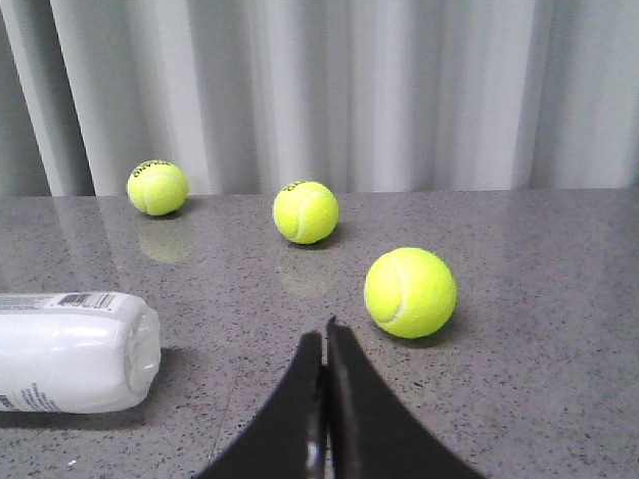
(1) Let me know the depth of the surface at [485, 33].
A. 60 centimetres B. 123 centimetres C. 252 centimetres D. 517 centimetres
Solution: A. 60 centimetres
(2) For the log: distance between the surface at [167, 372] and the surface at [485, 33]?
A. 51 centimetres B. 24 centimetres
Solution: A. 51 centimetres
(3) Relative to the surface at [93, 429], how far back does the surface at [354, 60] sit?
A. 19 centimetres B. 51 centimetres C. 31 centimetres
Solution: C. 31 centimetres
